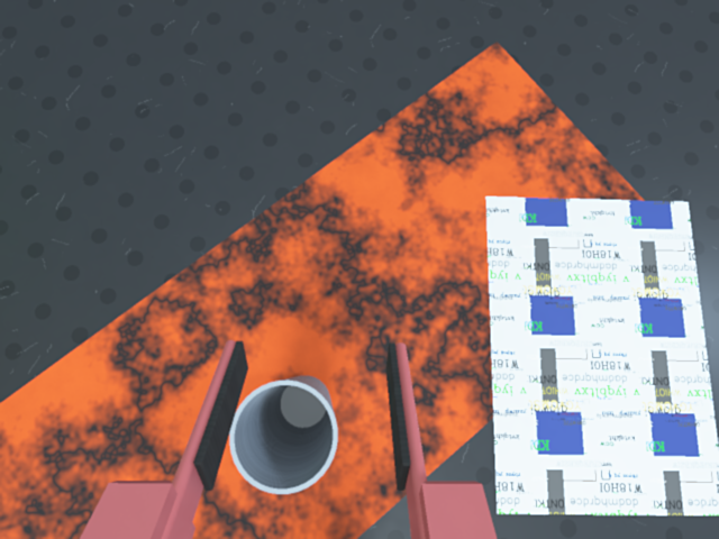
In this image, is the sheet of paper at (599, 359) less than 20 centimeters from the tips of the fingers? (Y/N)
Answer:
N.
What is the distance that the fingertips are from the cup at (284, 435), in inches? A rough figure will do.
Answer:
My estimate: 8 inches.
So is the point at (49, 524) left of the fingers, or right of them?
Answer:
Left, judging by the image.
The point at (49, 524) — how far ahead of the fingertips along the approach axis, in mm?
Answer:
Still 49 millimeters.
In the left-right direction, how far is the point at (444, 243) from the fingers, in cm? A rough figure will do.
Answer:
Looks like 10 centimeters to the right.
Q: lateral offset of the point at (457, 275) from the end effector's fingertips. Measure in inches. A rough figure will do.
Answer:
About 5 inches to the right, I think.
